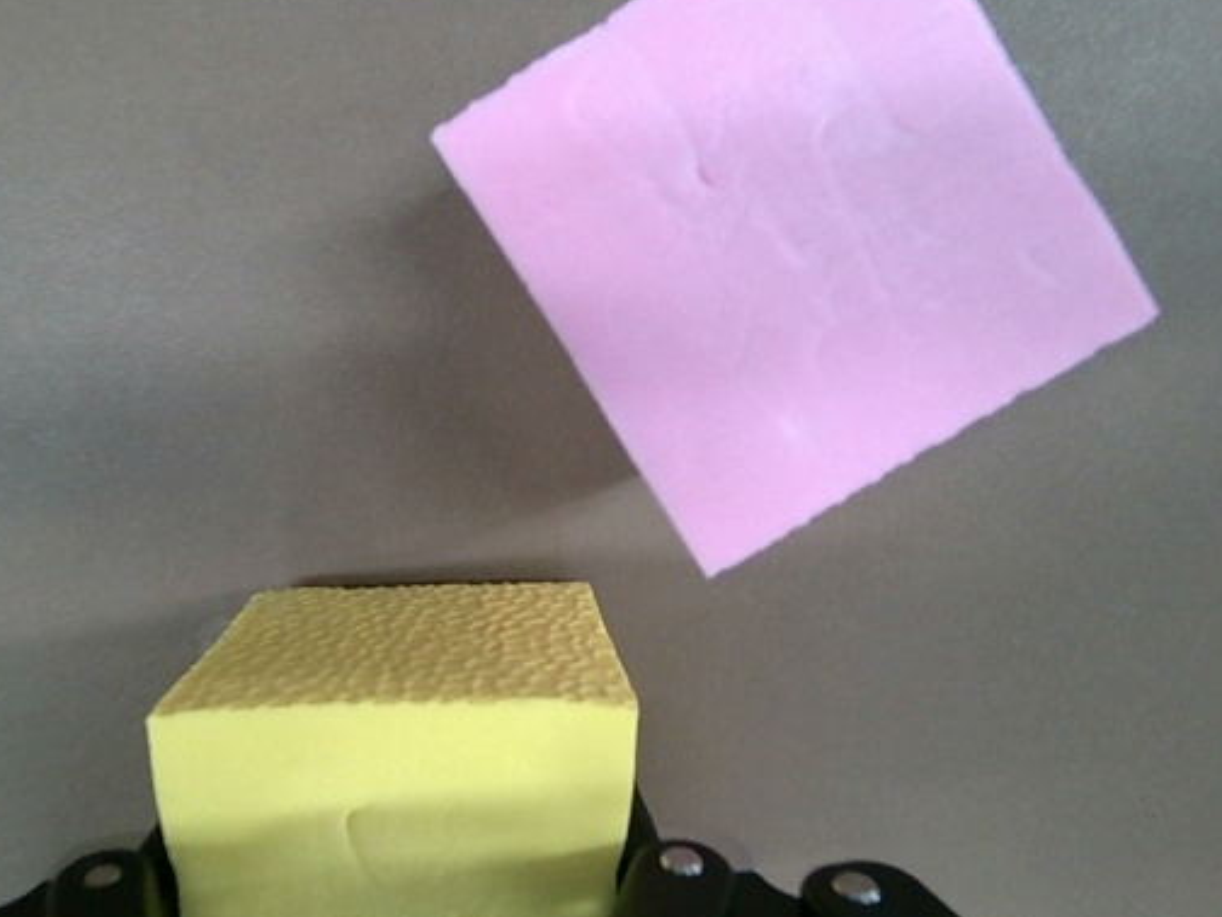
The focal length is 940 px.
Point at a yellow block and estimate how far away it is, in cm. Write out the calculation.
Position in the image: (393, 767)
Endpoints: (158, 798), (629, 798)
Size in pixels = 629 - 158 = 471 px
Physical size ≈ 5.7 cm
Depth = focal length * physical size / size in pixels = 940 * 5.7 / 471 = 11.4 cm
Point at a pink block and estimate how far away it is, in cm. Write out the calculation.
Position in the image: (794, 212)
Endpoints: (563, 343), (1017, 77)
Size in pixels = sqrt((1017 - 563)^2 + (343 - 77)^2) = 526 px
Physical size ≈ 5.8 cm
Depth = focal length * physical size / size in pixels = 940 * 5.8 / 526 = 10.4 cm
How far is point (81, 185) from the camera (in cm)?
16.9
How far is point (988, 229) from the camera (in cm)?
10.6
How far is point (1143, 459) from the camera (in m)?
0.166
